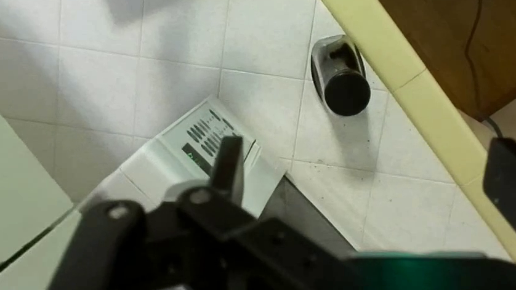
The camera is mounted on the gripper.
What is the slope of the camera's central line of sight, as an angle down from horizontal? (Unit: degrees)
72
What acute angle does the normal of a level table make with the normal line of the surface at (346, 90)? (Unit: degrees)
1
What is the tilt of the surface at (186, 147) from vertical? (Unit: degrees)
1
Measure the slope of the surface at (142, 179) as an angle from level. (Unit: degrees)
3
